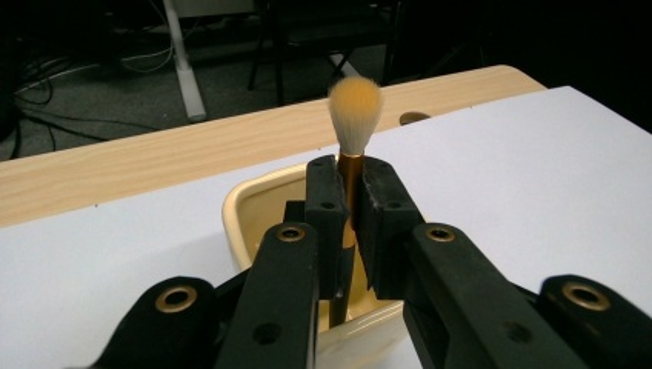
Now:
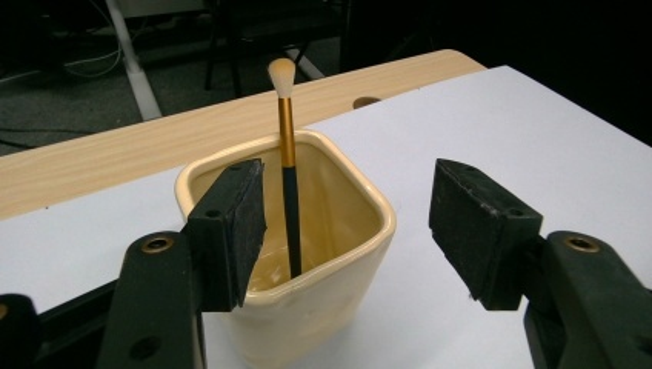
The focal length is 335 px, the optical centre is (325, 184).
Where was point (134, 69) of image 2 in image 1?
[183, 67]
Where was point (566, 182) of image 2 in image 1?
[636, 222]
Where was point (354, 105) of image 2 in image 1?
[401, 120]
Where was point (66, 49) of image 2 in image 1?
[124, 45]
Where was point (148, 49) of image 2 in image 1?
[198, 48]
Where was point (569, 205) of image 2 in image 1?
[640, 249]
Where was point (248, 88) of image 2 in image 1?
[290, 91]
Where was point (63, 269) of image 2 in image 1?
[106, 270]
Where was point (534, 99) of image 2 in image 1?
[600, 125]
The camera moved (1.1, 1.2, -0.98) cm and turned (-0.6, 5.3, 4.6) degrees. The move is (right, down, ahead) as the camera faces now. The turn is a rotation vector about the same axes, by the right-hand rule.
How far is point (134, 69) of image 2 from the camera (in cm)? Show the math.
Match in image 1: (183, 67)
Lens distortion: small
Corrected for the turn = (183, 67) rotated by (0.6, -5.3, -4.6) degrees = (135, 71)
Shift in y = 71 − 69 = 2 px, too small to triangulate
Estimated depth ≈ 141.4 cm
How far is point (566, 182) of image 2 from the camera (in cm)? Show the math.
Match in image 1: (636, 222)
Lens distortion: small
Corrected for the turn = (636, 222) rotated by (0.6, -5.3, -4.6) degrees = (584, 194)
Shift in x = 584 − 566 = 18 px
Pixels from centre = 584 − 325 = 259 px
Depth = (focal length × move right − pixels from centre × move ahead) / shift = (335 × 1.1 − 259 × (-0.98)) / 18 = (368.5 − (-253.82)) / 18 = 622.32 / 18 = 34.6 cm
